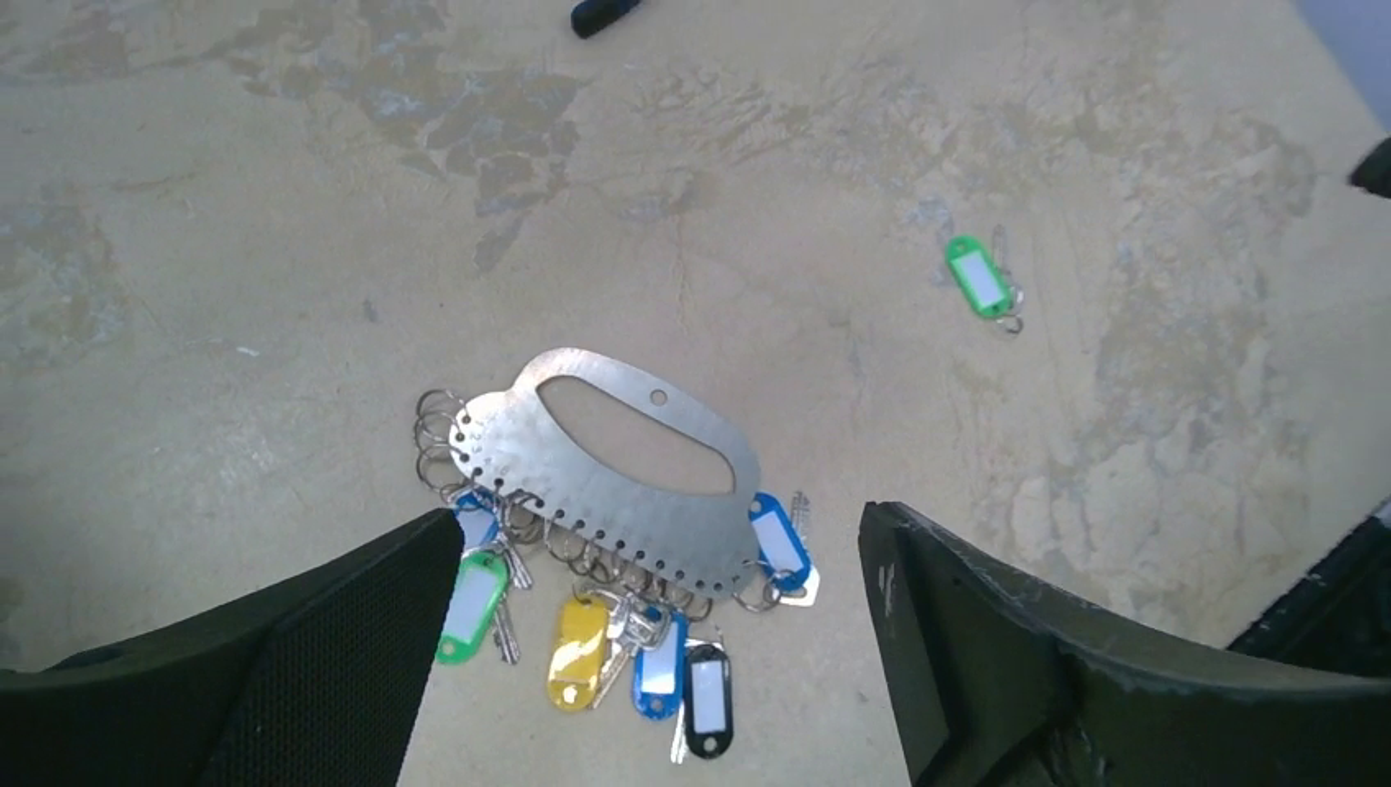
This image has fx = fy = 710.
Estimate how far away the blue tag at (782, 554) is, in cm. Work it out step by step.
Real size ≈ 4.7 cm
Edges: (756, 496), (798, 588)
Apparent size = √((798 − 756)² + (588 − 496)²) = 101 px
Depth = focal length × real size ÷ apparent size = 710 × 4.7 ÷ 101 = 33.0 cm
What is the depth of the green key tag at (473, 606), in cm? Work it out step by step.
Real size ≈ 4.8 cm
Edges: (457, 662), (490, 552)
Apparent size = √((490 − 457)² + (662 − 552)²) = 115 px
Depth = focal length × real size ÷ apparent size = 710 × 4.8 ÷ 115 = 29.6 cm
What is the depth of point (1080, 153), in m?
0.43
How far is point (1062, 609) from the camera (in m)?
0.09
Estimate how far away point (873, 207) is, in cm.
39.0
